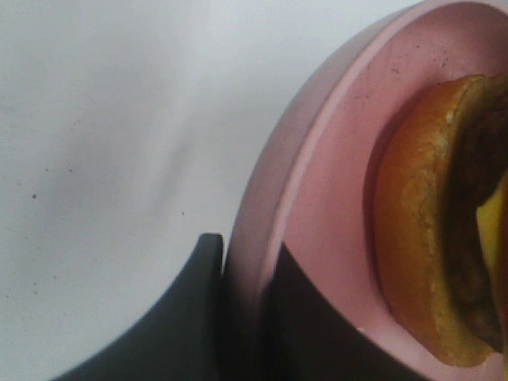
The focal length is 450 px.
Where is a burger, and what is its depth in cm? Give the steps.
Pixel: (425, 220)
Opposite edges: (432, 353), (455, 80)
Apparent size = √((455 − 432)² + (353 − 80)²) = 274 px
Physical size ≈ 8.9 cm
Depth = focal length × physical size ÷ apparent size = 450 × 8.9 ÷ 274 = 14.6 cm
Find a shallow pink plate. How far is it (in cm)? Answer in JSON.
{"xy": [327, 157], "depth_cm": 13.6}
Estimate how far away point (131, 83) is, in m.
0.233
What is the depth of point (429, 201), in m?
0.135
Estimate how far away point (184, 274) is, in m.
0.091
